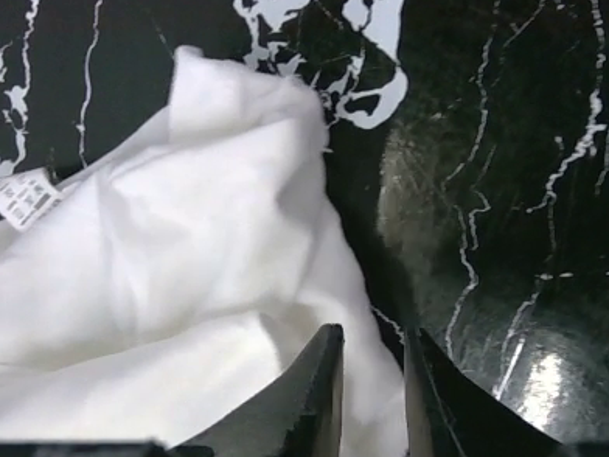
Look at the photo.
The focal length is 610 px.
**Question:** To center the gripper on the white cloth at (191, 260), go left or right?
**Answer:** Left

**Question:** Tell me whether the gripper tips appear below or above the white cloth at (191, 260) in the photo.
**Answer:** Below

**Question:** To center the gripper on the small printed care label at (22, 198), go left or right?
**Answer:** Left

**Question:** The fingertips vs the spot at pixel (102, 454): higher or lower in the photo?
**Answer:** Higher

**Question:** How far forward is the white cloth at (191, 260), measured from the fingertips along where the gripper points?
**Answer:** 3.5 centimetres

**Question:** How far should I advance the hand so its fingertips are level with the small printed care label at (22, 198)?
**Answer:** 7.3 centimetres

